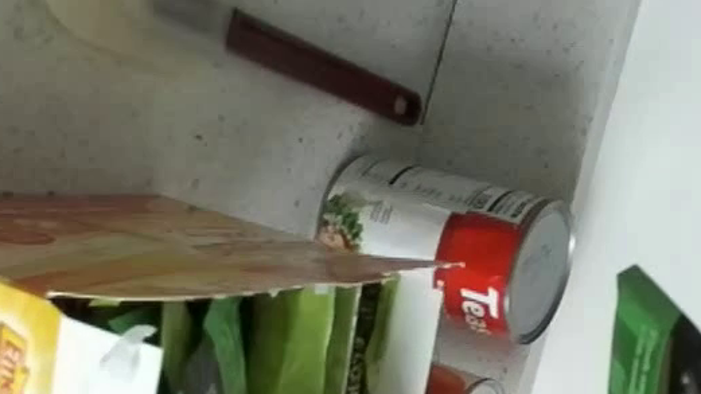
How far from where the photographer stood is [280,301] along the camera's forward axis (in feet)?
1.022

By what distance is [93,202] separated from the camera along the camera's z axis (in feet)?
1.219

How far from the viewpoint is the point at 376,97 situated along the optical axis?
20.39 inches

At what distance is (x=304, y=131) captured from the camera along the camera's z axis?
1.589ft

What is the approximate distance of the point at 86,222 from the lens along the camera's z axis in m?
0.332

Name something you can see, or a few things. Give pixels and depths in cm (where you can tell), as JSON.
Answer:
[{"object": "dark-red-handled utensil", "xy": [318, 65], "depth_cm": 47.4}, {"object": "green packet", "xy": [637, 375]}]

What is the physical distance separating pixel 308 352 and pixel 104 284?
0.262ft

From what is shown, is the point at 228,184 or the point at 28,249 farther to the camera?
the point at 228,184

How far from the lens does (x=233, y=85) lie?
438mm

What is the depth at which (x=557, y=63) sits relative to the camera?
20.98 inches

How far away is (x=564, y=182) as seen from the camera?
0.526m

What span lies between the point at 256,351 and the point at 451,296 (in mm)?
170

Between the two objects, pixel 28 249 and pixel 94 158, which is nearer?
pixel 28 249

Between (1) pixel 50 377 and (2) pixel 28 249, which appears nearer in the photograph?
(1) pixel 50 377

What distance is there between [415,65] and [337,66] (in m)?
0.075

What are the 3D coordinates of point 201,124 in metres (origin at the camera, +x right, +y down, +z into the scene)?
(-0.058, -0.028, 0.427)

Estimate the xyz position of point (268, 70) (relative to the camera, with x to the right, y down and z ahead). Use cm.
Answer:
(-3.3, -5.3, 45.0)

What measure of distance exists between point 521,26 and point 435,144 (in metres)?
0.080
